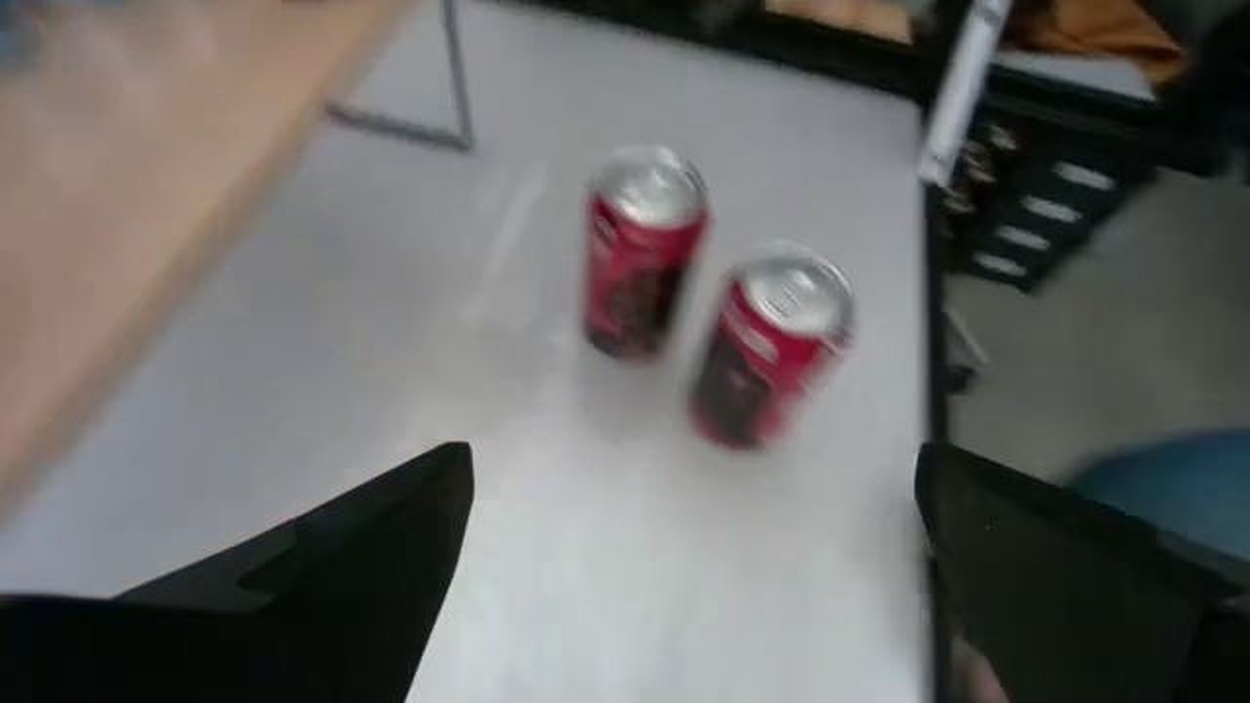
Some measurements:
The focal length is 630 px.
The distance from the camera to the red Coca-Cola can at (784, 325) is 0.283 m.
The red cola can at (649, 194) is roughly 0.054 m across.
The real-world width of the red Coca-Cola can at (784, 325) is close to 0.057 m.
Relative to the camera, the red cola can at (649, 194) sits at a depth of 0.312 m.
